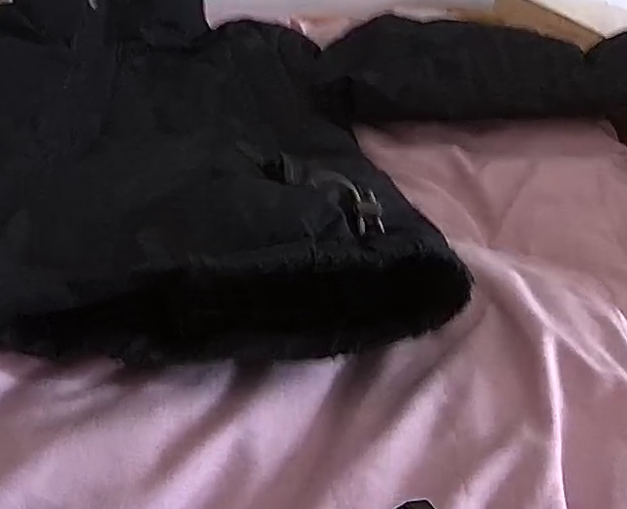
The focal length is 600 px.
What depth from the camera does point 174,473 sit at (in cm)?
18.2

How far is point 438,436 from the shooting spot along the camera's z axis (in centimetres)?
19.6

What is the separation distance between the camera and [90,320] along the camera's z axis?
20.8 cm

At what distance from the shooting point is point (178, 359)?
0.687 ft

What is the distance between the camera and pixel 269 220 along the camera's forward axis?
0.773ft

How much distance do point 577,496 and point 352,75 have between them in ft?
1.372

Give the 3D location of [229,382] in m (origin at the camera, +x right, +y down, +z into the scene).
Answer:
(-0.030, 0.046, 0.211)

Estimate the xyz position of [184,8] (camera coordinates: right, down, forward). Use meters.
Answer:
(-0.135, -0.295, 0.659)

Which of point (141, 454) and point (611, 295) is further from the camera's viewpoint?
point (611, 295)

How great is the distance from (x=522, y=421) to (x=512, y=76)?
40.7 cm

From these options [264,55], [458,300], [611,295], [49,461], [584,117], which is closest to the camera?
[49,461]

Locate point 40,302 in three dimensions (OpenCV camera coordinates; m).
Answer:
(-0.097, 0.016, 0.197)

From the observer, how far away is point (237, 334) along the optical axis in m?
0.213

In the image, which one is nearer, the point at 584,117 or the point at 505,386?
the point at 505,386

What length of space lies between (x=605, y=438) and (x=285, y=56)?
0.504m

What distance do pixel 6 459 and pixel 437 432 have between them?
0.150 meters

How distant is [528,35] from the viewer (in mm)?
579

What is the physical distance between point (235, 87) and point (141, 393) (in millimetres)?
405

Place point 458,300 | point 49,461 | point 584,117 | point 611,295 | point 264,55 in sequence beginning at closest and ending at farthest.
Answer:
1. point 49,461
2. point 458,300
3. point 611,295
4. point 584,117
5. point 264,55

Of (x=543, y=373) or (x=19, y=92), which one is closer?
(x=543, y=373)

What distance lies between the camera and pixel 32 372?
208 millimetres

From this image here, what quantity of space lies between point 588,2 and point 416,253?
95.7cm

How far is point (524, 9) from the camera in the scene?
2.554 feet
